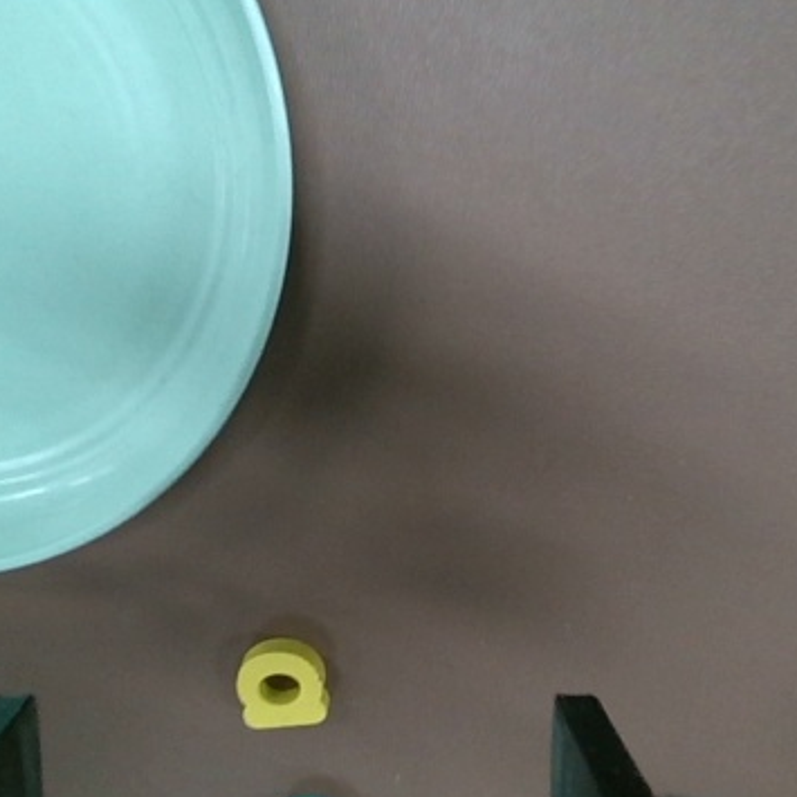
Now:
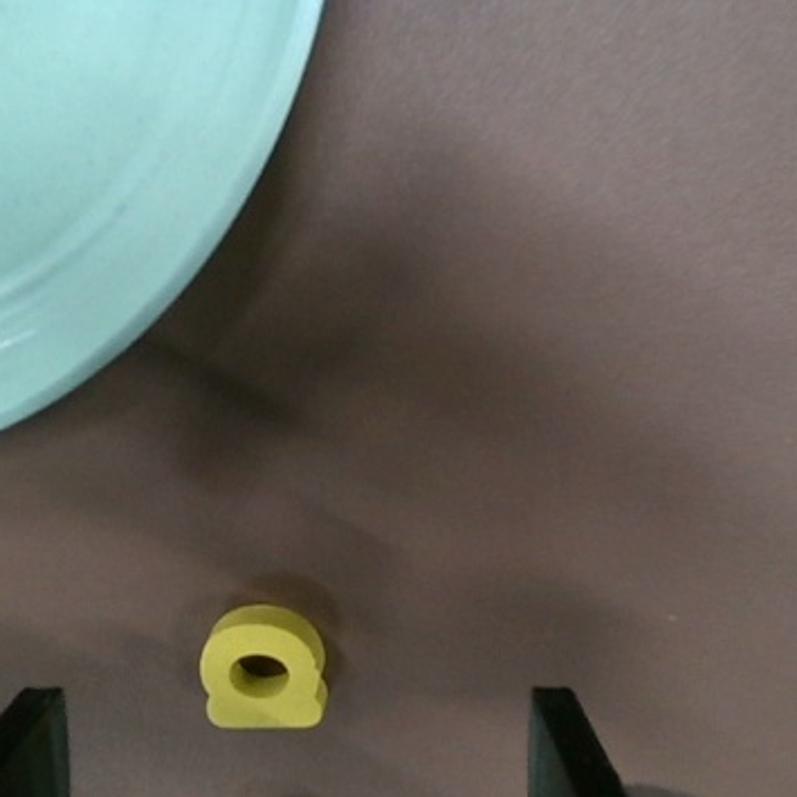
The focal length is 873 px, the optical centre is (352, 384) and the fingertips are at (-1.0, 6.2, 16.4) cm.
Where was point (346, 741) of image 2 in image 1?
[347, 733]
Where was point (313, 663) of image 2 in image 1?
[317, 678]
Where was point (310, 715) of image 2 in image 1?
[318, 714]
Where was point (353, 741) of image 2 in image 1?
[352, 732]
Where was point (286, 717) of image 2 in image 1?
[300, 717]
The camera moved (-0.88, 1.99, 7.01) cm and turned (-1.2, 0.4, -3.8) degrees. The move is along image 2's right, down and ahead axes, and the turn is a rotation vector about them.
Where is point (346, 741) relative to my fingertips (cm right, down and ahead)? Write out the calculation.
Same point in image 1: (347, 733)
Lens distortion: small
With the camera's turn undone = (347, 733) rotated by (1.2, -0.4, 3.8) degrees = (319, 711)
Shift in y = 711 − 741 = -30 px
Pixels from centre = 711 − 384 = 327 px
Depth = (focal length × move down − pixels from centre × move ahead) / shift = (873 × 1.99 − 327 × 7.01) / (-30) = (1737.27 − 2292.27) / (-30) = -555 / (-30) = 18.5 cm
Right of the camera = (x − centre x) × depth / focal length = (346 − 352) × 18.5 / 873 = -0.1 cm
Down from the camera = (y − centre y) × depth / focal length = (741 − 384) × 18.5 / 873 = 7.6 cm
From the fingertips = (right, down, depth) − fingertips = (-0.1, 7.6, 18.5) − (-1.0, 6.2, 16.4) = (0.9, 1.4, 2.1) cm
Would the fingertips close on that exact spot? no
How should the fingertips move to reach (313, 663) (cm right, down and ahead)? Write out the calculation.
Same point in image 1: (317, 678)
Lens distortion: small, but the parallax is too slight for a reliable depth
Depth ≈ 17.4 cm
Right of the camera = (x − centre x) × depth / focal length = (313 − 352) × 17.4 / 873 = -0.8 cm
Down from the camera = (y − centre y) × depth / focal length = (663 − 384) × 17.4 / 873 = 5.6 cm
From the fingertips = (right, down, depth) − fingertips = (-0.8, 5.6, 17.4) − (-1.0, 6.2, 16.4) = (0.2, -0.6, 1.0) cm
Would the fingertips close on that exact spot? maybe
